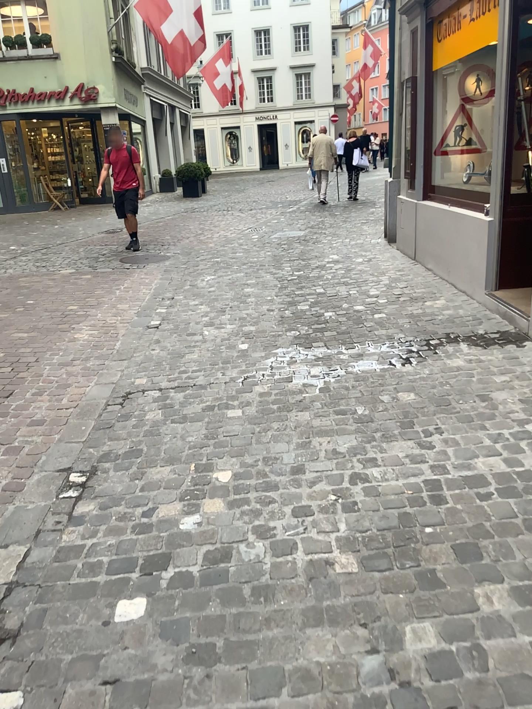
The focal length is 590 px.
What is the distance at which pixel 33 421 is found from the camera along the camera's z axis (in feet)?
10.7

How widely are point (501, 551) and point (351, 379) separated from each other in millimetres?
1590

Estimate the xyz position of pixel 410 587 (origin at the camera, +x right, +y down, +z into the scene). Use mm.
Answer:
(453, 750, 1834)

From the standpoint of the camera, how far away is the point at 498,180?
13.8ft

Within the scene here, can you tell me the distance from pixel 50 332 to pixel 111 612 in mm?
3296

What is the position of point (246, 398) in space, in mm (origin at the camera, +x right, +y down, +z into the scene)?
(-103, 296, 3344)

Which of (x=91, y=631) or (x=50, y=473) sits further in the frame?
(x=50, y=473)

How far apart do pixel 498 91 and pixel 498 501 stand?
3.16m

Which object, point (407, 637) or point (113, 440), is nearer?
point (407, 637)

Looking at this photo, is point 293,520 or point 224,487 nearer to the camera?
point 293,520

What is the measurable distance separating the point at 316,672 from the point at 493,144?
3.88 m

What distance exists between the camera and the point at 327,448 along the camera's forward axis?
2.71 meters

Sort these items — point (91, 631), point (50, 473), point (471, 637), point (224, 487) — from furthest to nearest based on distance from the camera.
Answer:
point (50, 473) → point (224, 487) → point (91, 631) → point (471, 637)

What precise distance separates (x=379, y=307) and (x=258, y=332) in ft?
3.51

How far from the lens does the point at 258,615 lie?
179 cm

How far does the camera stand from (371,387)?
10.8ft

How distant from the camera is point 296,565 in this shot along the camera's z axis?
1.98m

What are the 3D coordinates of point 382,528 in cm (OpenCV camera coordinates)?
(42, 66, 212)

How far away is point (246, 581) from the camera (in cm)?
193

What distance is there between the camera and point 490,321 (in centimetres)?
425

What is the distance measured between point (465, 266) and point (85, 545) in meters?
3.81

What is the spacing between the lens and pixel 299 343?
4.15m

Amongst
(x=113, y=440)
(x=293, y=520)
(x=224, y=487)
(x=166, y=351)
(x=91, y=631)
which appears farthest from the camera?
(x=166, y=351)
